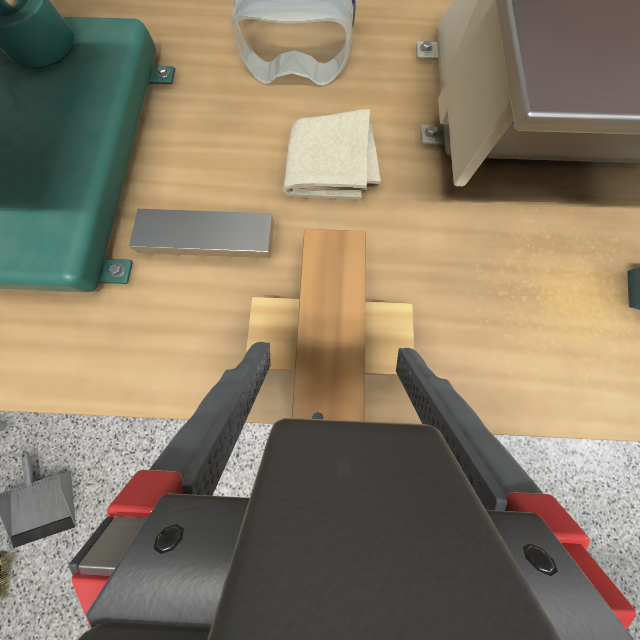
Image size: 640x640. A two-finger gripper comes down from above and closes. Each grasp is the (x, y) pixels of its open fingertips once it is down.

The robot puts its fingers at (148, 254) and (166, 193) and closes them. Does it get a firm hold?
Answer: No

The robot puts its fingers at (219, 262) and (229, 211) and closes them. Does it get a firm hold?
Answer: Yes

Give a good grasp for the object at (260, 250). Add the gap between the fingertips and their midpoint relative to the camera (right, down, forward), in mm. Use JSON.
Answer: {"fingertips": [[202, 263], [210, 209]], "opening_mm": 72, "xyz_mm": [-136, -101, 310]}

